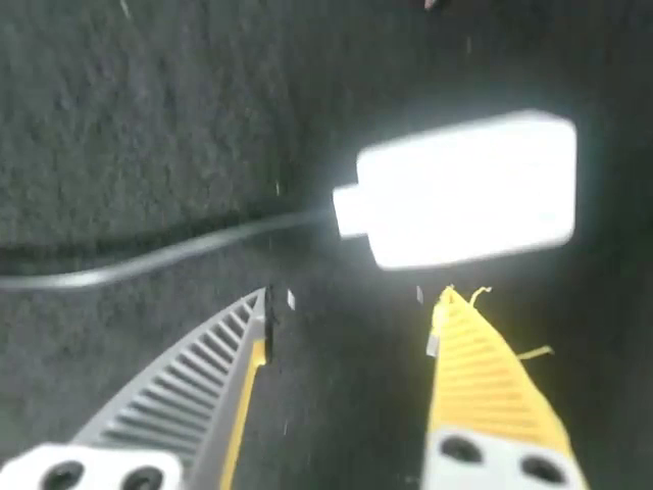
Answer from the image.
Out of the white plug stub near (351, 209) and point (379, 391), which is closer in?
The white plug stub near (351, 209).
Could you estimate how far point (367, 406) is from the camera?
~6.4 in.
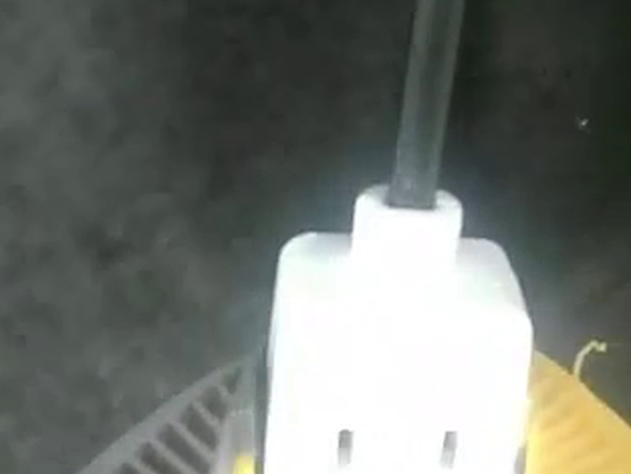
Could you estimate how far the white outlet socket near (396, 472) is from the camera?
~4.6 in.
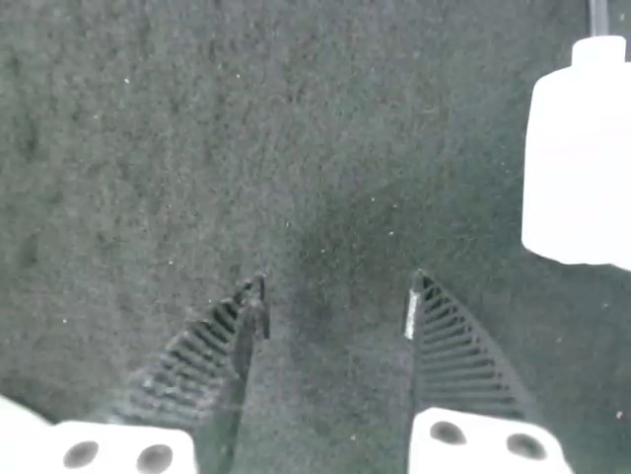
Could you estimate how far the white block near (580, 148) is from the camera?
~4.4 in.
